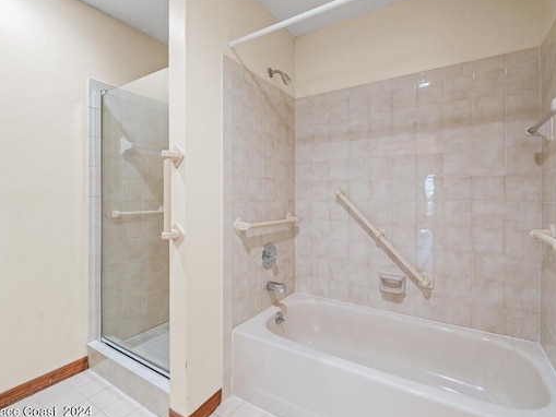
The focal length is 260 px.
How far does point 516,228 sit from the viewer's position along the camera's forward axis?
1.42 meters

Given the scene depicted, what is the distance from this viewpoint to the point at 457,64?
5.00ft

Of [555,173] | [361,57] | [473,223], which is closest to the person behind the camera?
[555,173]

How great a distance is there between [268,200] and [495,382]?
1.66 metres

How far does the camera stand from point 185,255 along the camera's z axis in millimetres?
1308

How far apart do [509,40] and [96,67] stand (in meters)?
2.62

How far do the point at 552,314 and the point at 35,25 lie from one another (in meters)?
3.21

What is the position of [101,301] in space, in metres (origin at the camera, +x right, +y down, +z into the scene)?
(-1.24, 0.65, 1.94)

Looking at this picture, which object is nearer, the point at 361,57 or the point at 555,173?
the point at 555,173

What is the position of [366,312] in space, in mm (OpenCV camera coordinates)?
(624, 726, 1852)

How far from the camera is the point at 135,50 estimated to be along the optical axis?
2112mm

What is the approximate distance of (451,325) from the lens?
162 cm

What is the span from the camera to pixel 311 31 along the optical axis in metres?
2.00

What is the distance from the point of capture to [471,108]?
1.50 meters

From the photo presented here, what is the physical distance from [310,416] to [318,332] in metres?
0.68

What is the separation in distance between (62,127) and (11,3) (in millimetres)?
679

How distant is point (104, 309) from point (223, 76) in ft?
5.84

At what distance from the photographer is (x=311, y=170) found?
2065mm

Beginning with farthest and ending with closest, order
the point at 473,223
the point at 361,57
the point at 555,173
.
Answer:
1. the point at 361,57
2. the point at 473,223
3. the point at 555,173

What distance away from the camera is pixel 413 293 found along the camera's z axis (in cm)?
172

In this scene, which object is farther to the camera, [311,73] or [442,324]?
[311,73]

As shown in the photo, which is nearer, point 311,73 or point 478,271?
point 478,271

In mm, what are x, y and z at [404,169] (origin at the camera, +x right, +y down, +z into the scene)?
(842, -259, 1707)
